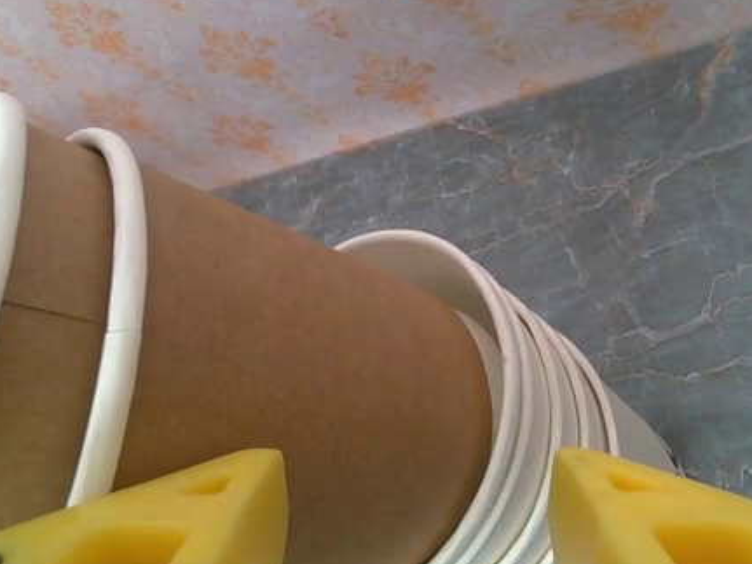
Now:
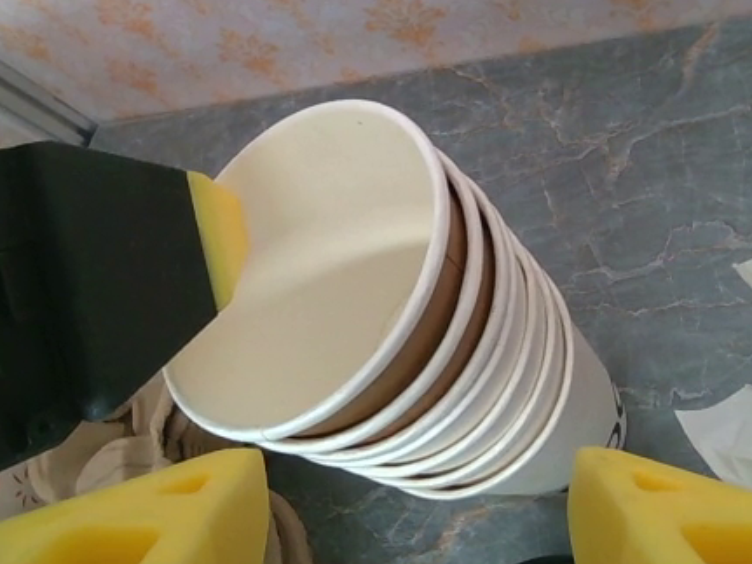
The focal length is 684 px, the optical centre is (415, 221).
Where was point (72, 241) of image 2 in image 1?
moved
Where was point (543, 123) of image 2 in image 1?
[555, 171]
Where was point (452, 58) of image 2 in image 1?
[451, 112]
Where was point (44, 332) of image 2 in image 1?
moved
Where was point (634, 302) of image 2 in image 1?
[682, 366]
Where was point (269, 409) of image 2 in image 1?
out of view
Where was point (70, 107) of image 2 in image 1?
hidden
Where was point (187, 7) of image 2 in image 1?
[174, 97]
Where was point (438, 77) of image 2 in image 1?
[439, 134]
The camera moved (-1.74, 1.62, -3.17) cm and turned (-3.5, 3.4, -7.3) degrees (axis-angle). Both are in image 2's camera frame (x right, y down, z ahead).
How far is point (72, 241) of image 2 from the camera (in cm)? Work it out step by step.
In image 1: it moved, so can't triangulate
Estimated depth ≈ 13.8 cm
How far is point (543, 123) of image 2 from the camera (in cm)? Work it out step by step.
In image 1: (555, 171)
Lens distortion: small
With the camera's turn undone = (555, 171) rotated by (3.5, -3.4, 7.3) degrees = (522, 145)
Parallax in y = 145 − 123 = 22 px
Pixels from centre = 145 − 221 = -76 px
Depth = (focal length × move down − pixels from centre × move ahead) ÷ parallax = (684 × 1.62 − (-76) × (-3.17)) ÷ 22 = (1108.08 − 240.92) ÷ 22 = 867.16 ÷ 22 = 39.4 cm
